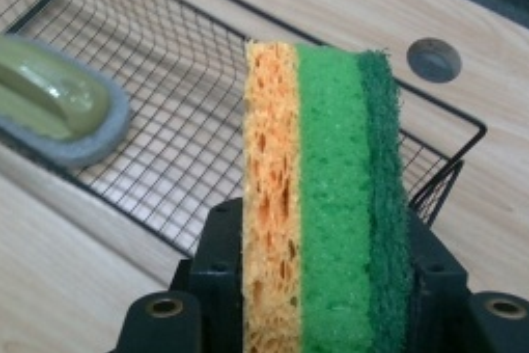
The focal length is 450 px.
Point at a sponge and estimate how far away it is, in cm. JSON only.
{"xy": [326, 256], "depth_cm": 7.1}
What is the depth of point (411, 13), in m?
0.419
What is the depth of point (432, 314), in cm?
7.6
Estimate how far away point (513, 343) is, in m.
0.063
